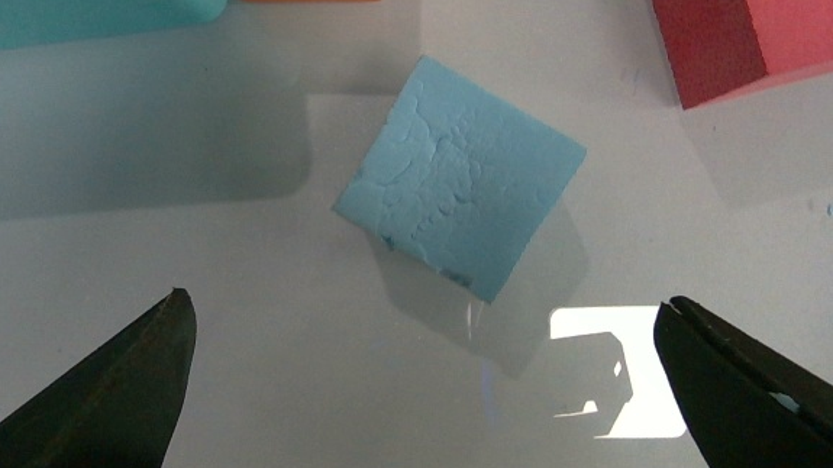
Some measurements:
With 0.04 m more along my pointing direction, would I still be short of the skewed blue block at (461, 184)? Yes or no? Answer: yes
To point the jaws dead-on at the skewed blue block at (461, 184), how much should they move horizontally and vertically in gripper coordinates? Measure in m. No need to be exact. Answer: right: 0.02 m, down: 0.02 m
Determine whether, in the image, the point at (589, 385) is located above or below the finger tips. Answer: below
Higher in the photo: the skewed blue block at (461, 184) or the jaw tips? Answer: the skewed blue block at (461, 184)
